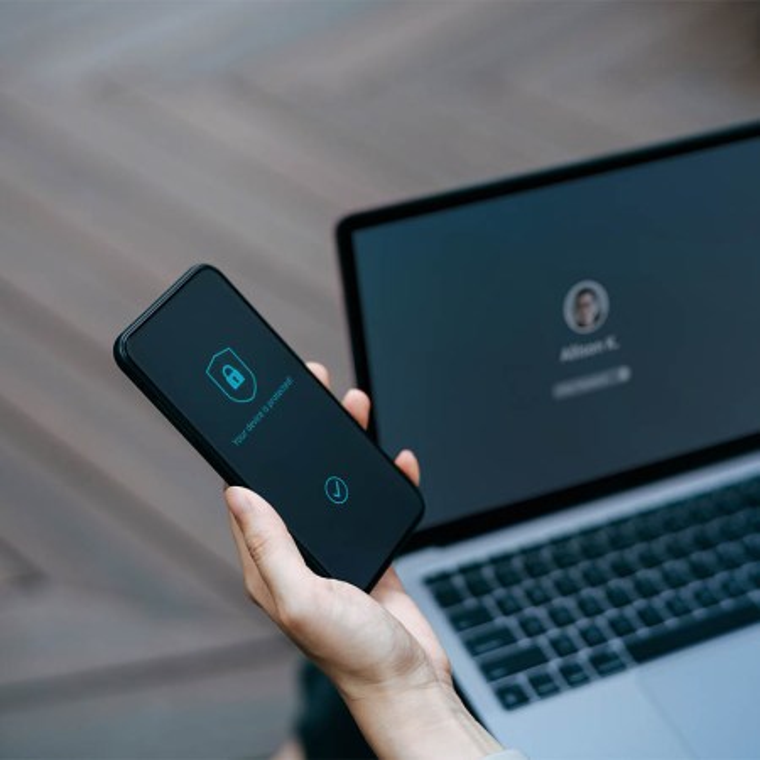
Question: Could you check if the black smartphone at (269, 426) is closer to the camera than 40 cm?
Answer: No.

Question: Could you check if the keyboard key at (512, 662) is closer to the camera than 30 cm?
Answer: No.

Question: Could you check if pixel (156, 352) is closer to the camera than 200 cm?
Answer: Yes.

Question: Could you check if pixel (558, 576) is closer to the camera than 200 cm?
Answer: Yes.

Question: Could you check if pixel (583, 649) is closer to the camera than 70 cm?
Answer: No.

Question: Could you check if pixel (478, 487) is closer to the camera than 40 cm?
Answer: No.

